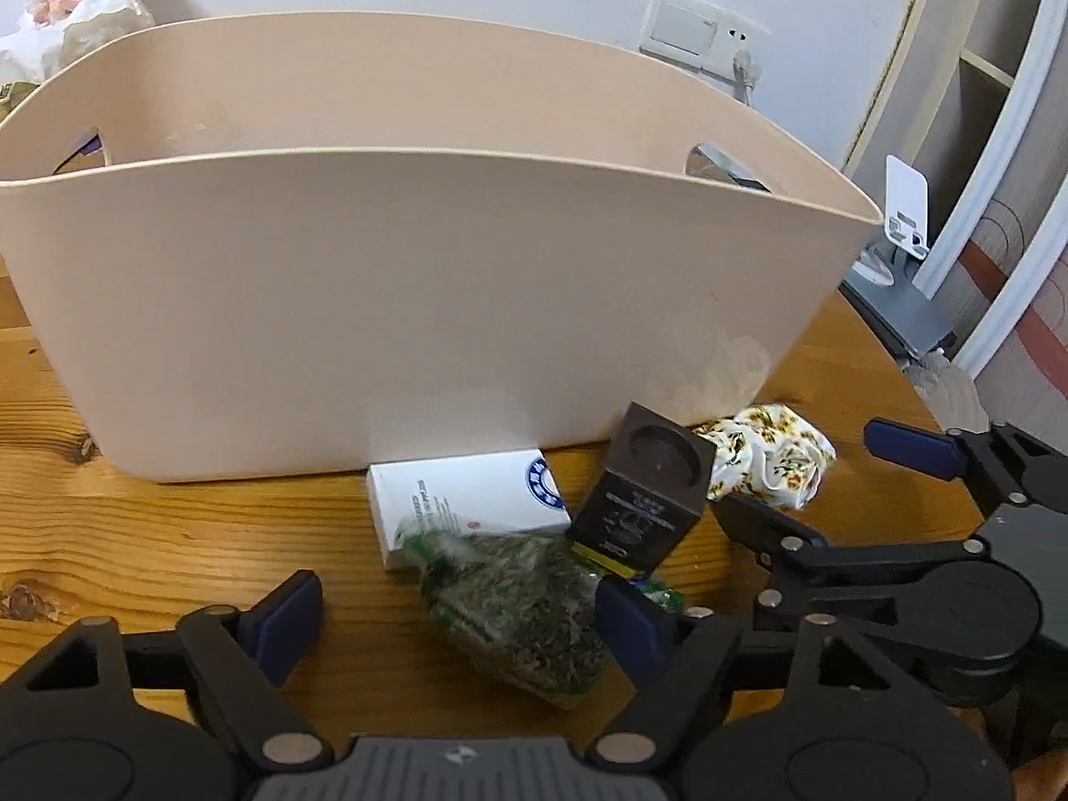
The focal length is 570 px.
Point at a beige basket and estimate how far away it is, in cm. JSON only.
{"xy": [351, 240], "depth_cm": 11.0}
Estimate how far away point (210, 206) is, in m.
0.094
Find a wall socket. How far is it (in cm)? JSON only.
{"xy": [689, 31], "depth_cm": 48.0}
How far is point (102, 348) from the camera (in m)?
0.116
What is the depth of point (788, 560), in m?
0.149
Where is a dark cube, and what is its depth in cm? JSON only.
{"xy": [647, 497], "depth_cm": 15.1}
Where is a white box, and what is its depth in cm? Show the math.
Location: (503, 491)
Endpoints: (373, 520), (552, 479)
Size in the image = sqrt((552 - 373)^2 + (520 - 479)^2) = 184 px
True size: about 5.9 cm
Distance = focal length * true size / size in the image = 570 * 5.9 / 184 = 18.3 cm
